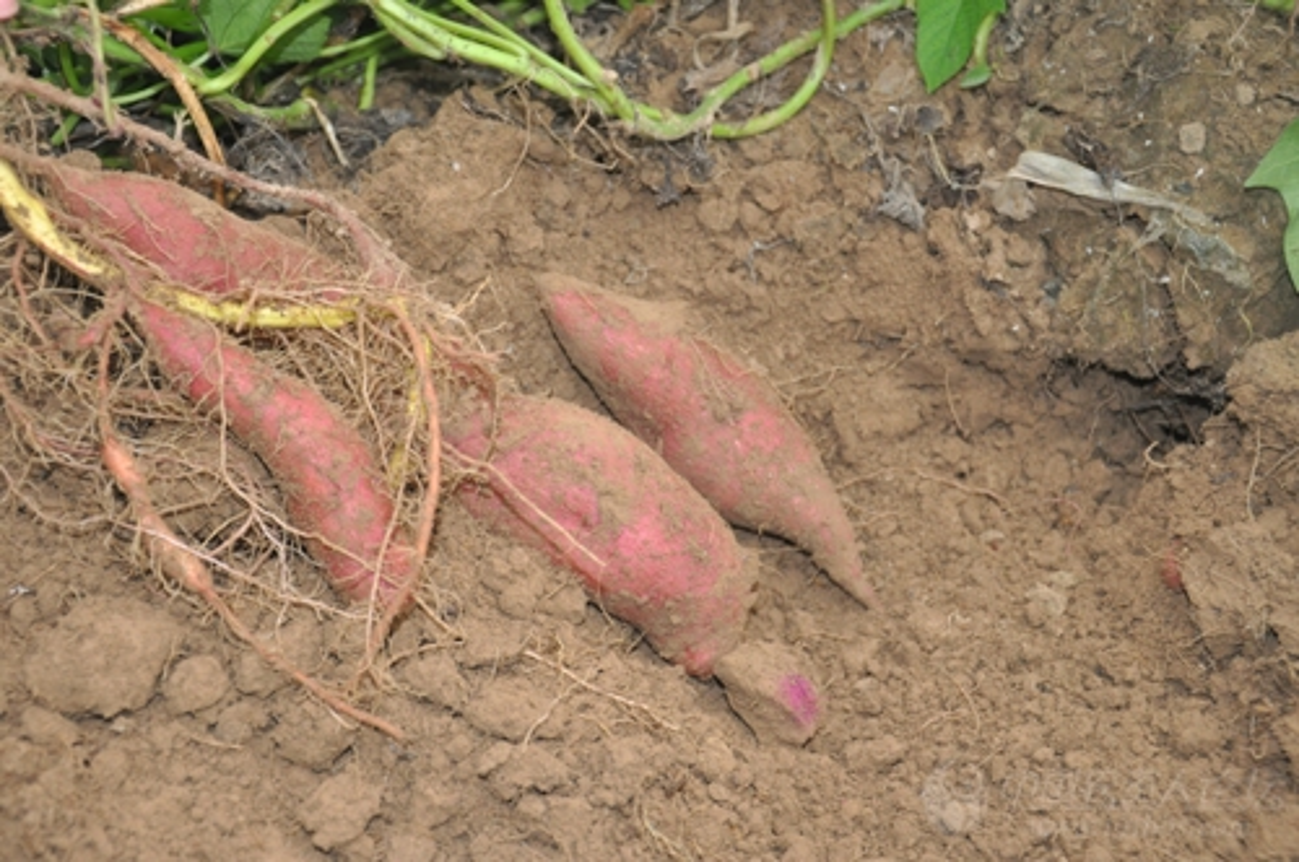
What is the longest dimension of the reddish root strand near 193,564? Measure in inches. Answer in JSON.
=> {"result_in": 7.0}
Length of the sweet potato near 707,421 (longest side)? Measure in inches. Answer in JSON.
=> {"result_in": 7.4}
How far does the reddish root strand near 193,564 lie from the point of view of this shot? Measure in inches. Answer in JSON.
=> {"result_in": 30.0}
